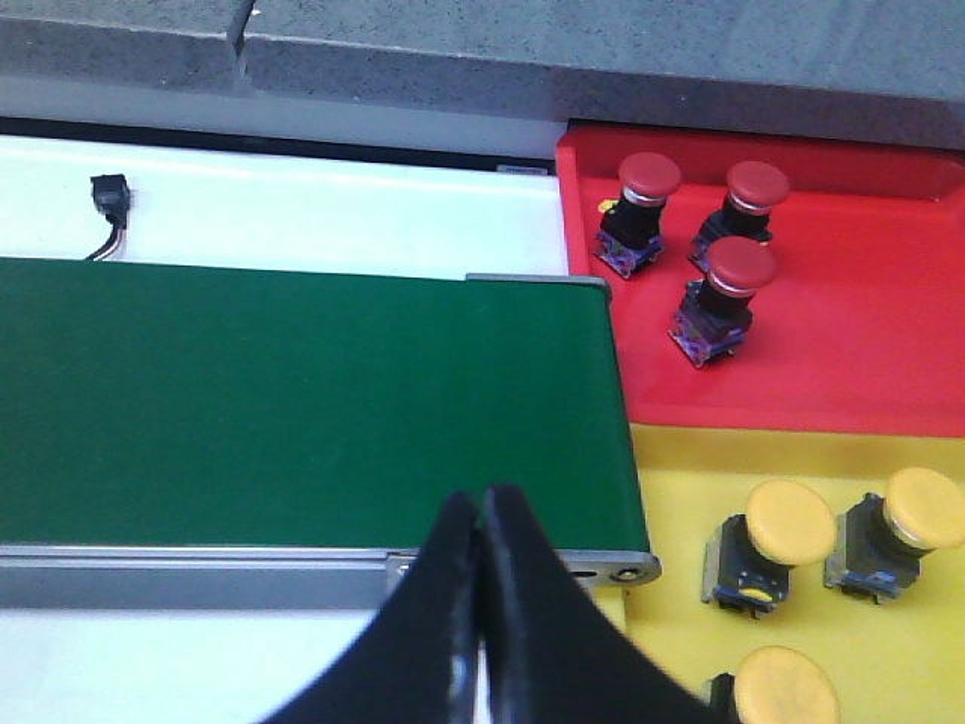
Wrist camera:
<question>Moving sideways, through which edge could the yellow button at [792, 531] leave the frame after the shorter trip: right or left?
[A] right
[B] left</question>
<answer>A</answer>
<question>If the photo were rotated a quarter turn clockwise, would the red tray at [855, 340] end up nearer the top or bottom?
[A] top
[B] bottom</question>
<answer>B</answer>
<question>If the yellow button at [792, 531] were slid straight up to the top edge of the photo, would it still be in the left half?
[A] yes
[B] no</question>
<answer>B</answer>
